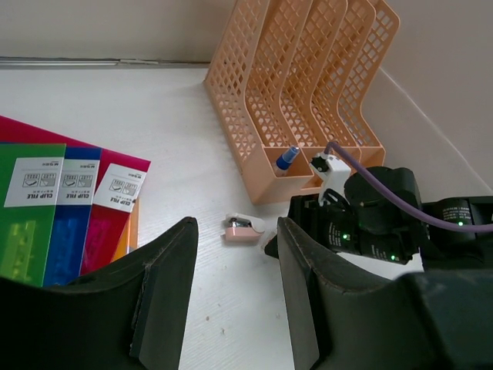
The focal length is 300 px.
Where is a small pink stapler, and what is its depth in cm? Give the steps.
Pixel: (243, 227)
Opposite edges: (227, 226), (265, 228)
Apparent span = √((265 - 227)² + (228 - 226)²) = 38 px
Actual span ≈ 6.1 cm
Distance from the camera = focal length · actual span / apparent span = 300 · 6.1 / 38 = 48.2 cm
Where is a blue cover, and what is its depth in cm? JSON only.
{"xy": [71, 223], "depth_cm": 36.0}
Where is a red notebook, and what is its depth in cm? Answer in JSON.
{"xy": [122, 171], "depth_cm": 43.4}
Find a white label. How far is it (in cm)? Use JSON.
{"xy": [35, 180], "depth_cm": 35.9}
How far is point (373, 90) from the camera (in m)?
0.796
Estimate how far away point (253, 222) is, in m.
0.487
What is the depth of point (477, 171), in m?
0.666
